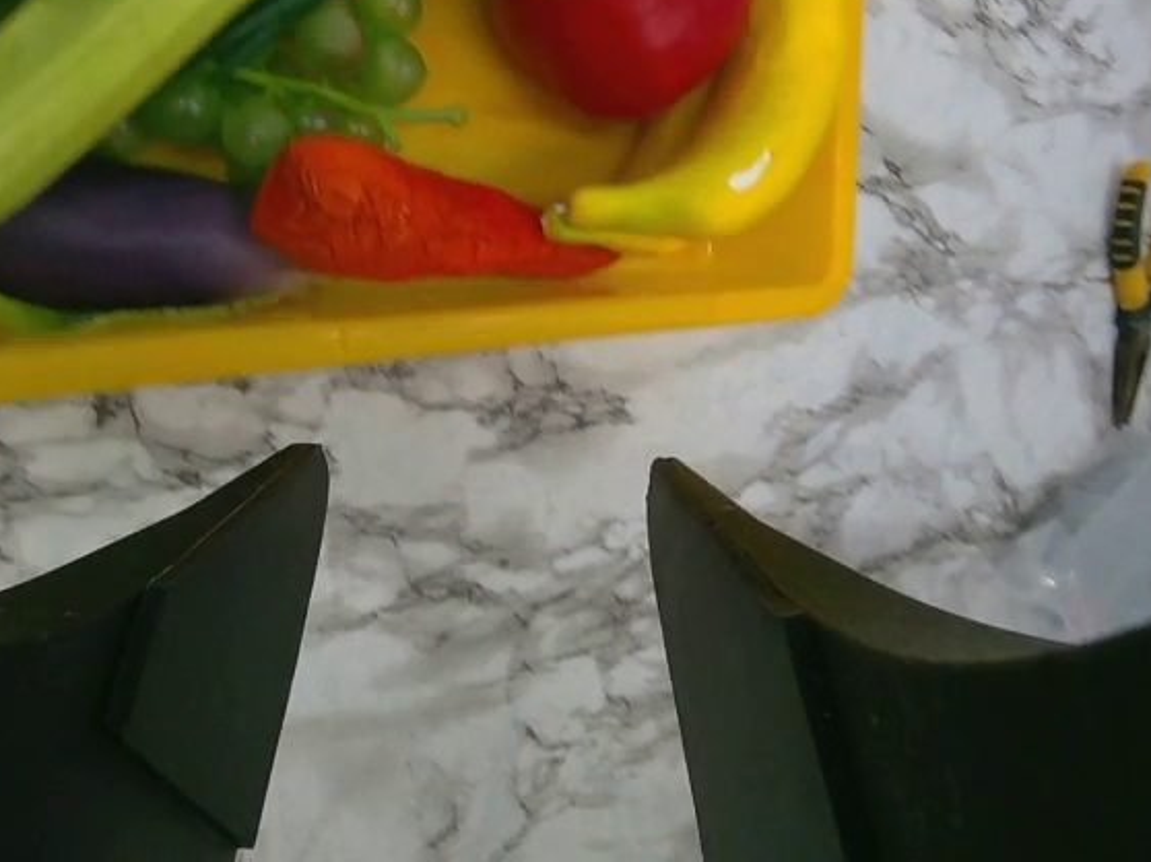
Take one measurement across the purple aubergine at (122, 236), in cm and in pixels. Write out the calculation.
True size ≈ 3.6 cm
Edge pixels: (122, 163), (122, 308)
Size in pixels = 308 − 163 = 145 px
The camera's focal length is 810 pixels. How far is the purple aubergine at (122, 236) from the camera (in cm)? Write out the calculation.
Depth = focal length × true size / size in pixels = 810 × 3.6 / 145 = 20.1 cm
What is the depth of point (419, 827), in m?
0.312
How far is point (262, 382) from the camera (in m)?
0.258
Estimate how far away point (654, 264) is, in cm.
29.4
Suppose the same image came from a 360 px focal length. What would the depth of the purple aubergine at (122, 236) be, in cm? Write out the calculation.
Depth = focal length × true size / size in pixels = 360 × 3.6 / 145 = 8.9 cm
